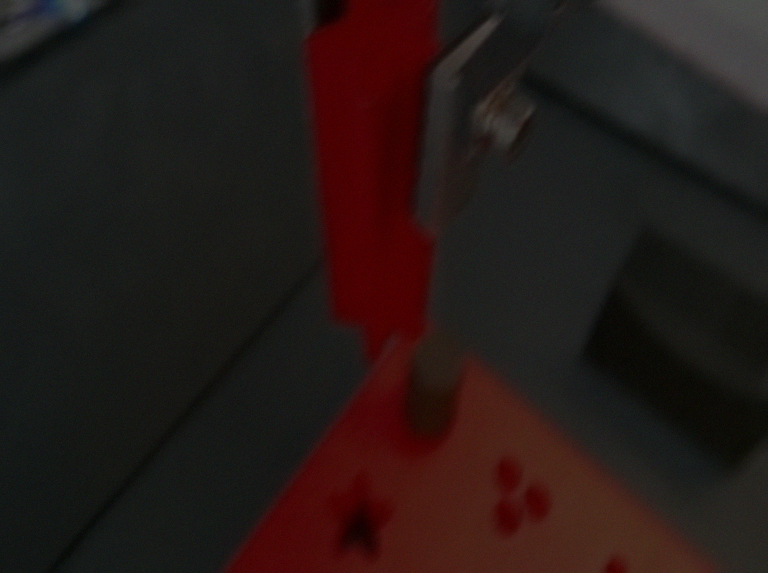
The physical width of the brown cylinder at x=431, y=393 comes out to 0.029 metres.
